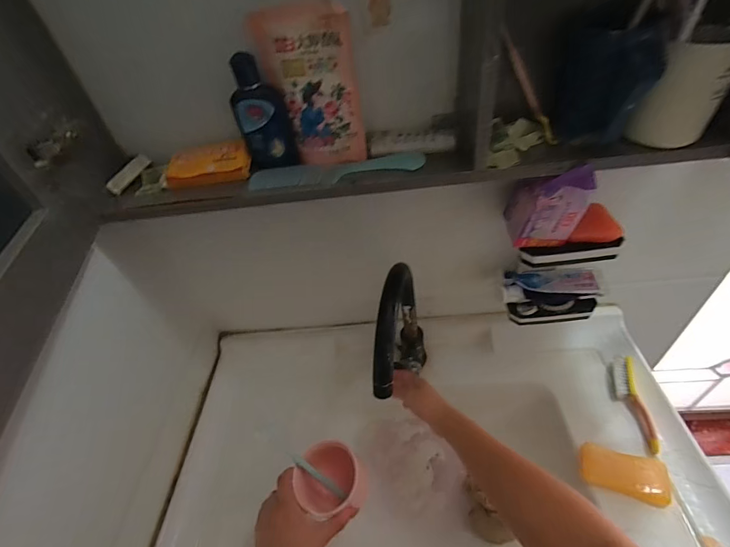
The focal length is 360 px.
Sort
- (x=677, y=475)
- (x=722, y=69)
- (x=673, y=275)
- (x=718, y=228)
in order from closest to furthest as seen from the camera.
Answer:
(x=722, y=69)
(x=677, y=475)
(x=718, y=228)
(x=673, y=275)

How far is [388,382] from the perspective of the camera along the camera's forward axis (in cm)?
38.4

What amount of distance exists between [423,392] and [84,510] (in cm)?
44.5

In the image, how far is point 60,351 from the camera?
412 mm

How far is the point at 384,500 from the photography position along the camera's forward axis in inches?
23.80

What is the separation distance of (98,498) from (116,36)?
56.5 centimetres

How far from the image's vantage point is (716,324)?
3.483 ft

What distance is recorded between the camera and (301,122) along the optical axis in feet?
1.37

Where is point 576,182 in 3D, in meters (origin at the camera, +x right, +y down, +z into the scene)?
(0.238, -0.103, 0.402)

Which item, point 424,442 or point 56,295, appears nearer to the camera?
point 56,295

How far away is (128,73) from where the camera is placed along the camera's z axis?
1.403 feet

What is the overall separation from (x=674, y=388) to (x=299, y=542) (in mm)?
1370

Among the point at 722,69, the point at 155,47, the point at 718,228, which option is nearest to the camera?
the point at 722,69

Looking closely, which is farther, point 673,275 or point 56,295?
point 673,275

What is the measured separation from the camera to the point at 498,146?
0.40 meters

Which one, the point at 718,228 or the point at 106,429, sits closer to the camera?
the point at 106,429

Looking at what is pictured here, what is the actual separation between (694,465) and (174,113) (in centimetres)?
87.0

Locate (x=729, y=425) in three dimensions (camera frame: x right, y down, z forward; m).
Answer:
(1.338, 0.556, 1.307)

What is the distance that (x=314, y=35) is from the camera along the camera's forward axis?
363 millimetres

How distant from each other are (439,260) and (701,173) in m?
0.41

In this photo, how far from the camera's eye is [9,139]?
12.85 inches

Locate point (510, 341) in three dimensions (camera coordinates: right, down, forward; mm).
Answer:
(282, 131, 689)

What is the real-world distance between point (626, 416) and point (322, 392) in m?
0.53
